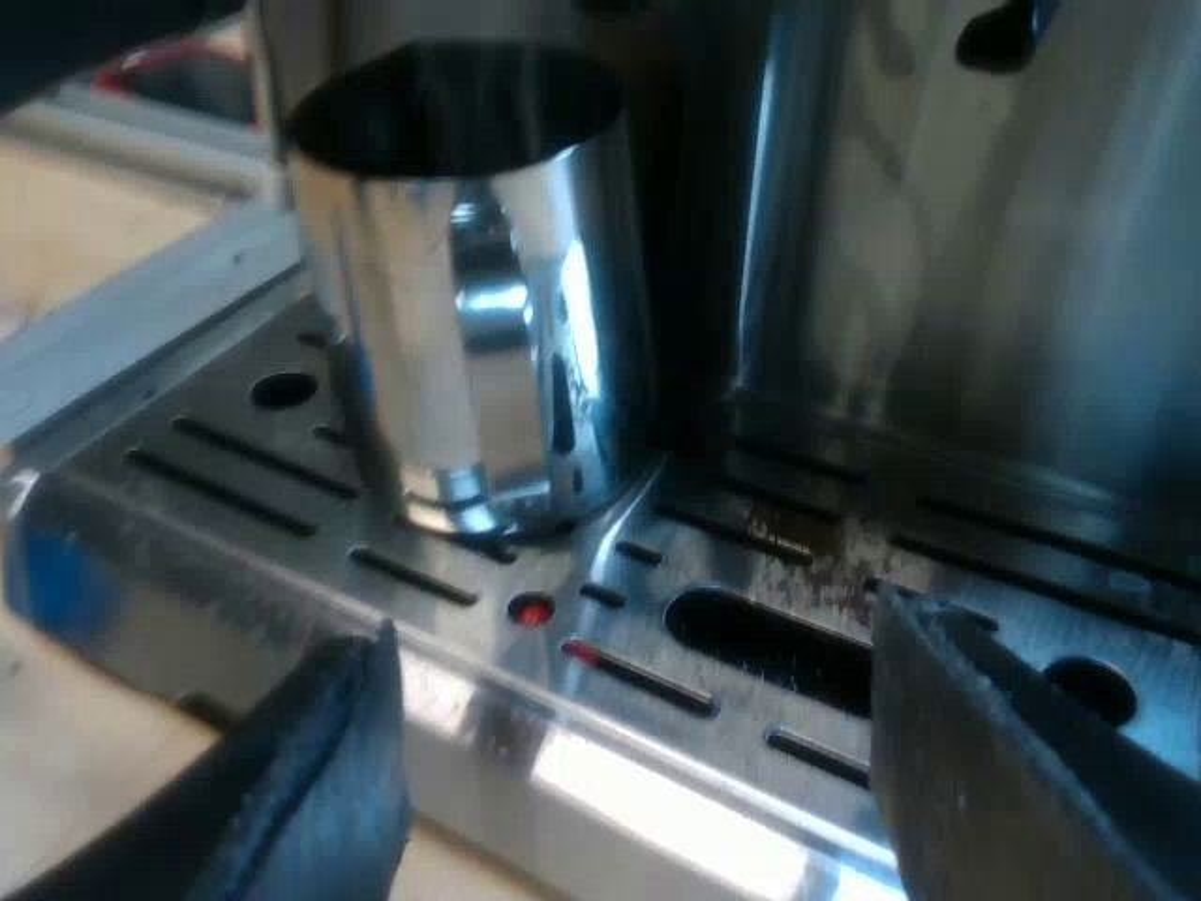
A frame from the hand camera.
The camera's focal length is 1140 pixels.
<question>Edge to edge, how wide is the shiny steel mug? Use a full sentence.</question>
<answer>The span of the shiny steel mug from edge to edge is 0.069 meters.</answer>
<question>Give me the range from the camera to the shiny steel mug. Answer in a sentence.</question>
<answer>The distance between the camera and the shiny steel mug comes out to 0.252 meters.</answer>
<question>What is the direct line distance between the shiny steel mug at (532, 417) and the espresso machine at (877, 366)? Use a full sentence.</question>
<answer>The Euclidean distance from the shiny steel mug at (532, 417) to the espresso machine at (877, 366) measures 0.093 meters.</answer>
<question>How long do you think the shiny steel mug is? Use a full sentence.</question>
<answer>The actual length of the shiny steel mug is close to 0.112 meters.</answer>
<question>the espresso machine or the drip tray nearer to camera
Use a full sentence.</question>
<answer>Comparing the espresso machine and the drip tray, the smaller distance from the camera belongs to the drip tray.</answer>
